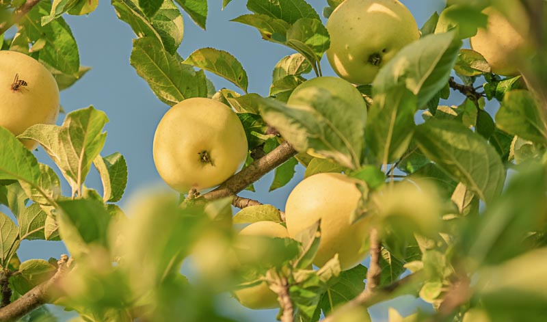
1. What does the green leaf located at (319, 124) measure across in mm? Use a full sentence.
A gripper closing on the green leaf located at (319, 124) needs an opening of about 37 mm.
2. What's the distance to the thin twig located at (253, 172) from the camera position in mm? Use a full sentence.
From the lens, the thin twig located at (253, 172) is about 776 mm away.
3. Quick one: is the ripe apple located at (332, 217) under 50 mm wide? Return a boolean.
False
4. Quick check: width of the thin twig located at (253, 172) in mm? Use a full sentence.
The estimated width of the thin twig located at (253, 172) is 14 mm.
